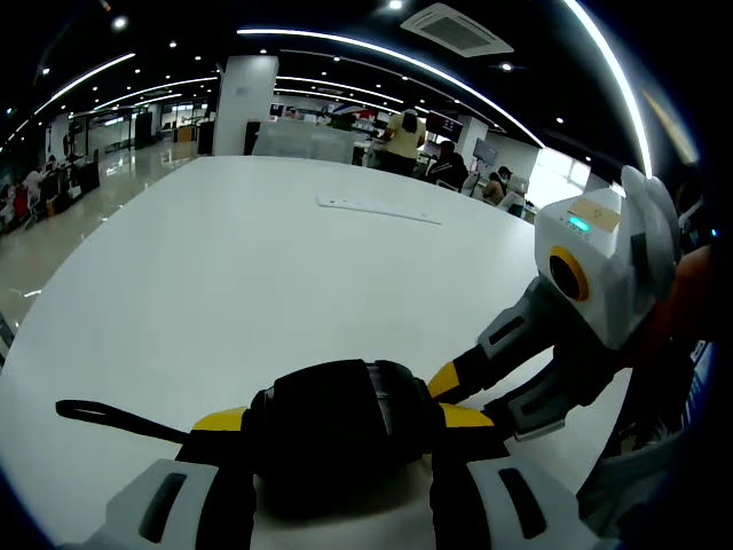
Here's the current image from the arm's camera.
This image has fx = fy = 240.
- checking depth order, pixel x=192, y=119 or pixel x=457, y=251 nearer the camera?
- pixel x=457, y=251
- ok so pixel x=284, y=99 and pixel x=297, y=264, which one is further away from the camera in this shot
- pixel x=284, y=99
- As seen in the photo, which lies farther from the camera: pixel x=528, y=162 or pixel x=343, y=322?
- pixel x=528, y=162
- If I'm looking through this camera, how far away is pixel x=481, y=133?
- 5.23 metres
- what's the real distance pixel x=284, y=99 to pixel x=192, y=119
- 2.45 metres
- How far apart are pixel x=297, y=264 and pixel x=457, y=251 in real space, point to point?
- 0.29 metres
